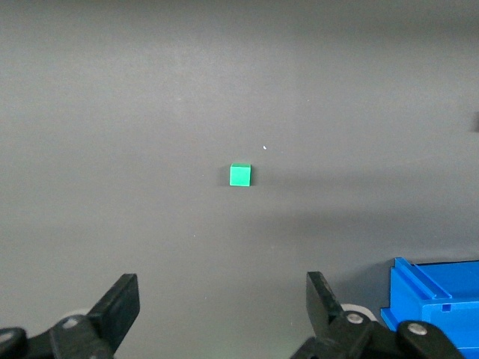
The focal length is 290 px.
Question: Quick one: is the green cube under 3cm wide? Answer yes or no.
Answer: No

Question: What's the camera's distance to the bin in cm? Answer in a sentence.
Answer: From the viewpoint of this photo, the bin is 45.1cm away.

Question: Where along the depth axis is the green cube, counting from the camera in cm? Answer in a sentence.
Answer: From the look of it, the green cube is 52.4cm from the camera.

